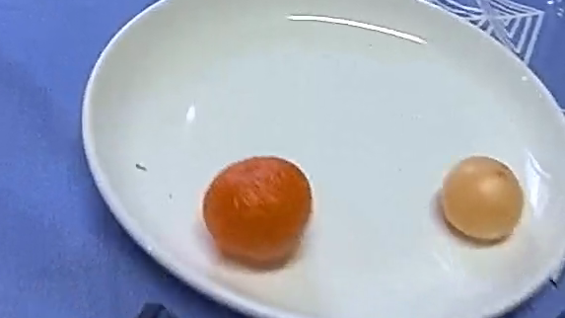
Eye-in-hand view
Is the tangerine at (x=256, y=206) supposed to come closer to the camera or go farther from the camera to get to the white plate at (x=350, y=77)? Farther.
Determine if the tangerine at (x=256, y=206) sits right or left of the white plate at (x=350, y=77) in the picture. Left.
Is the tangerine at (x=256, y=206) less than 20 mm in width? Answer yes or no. No.
